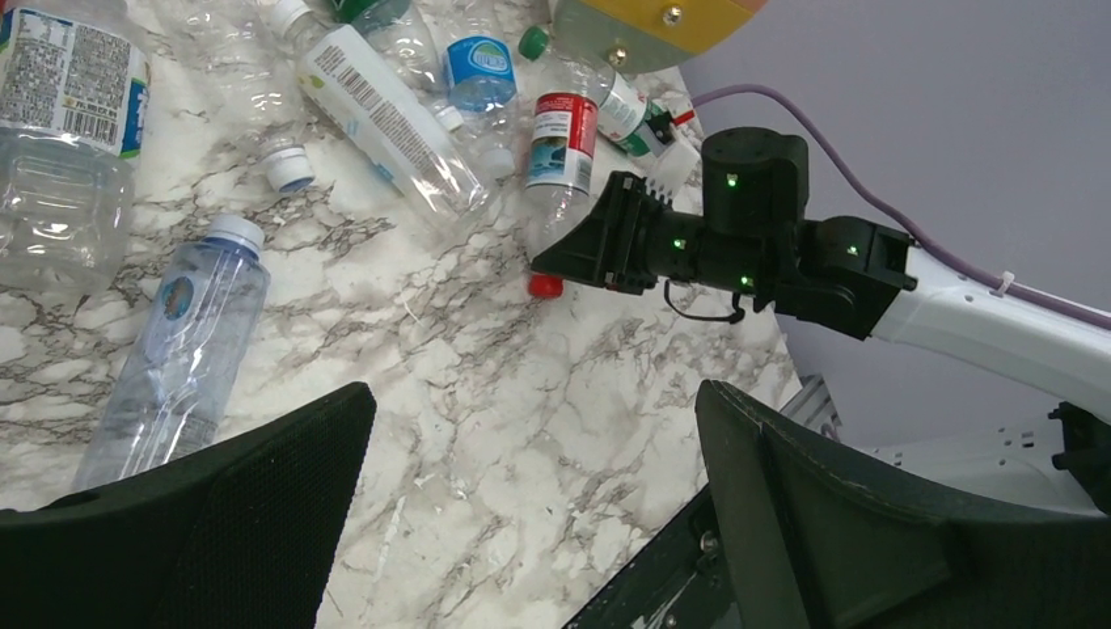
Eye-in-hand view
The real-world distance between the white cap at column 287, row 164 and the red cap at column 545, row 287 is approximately 242 mm.
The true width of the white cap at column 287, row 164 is 30 mm.
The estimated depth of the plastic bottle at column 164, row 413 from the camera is 304 mm.
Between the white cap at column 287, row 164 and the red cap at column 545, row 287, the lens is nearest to the white cap.
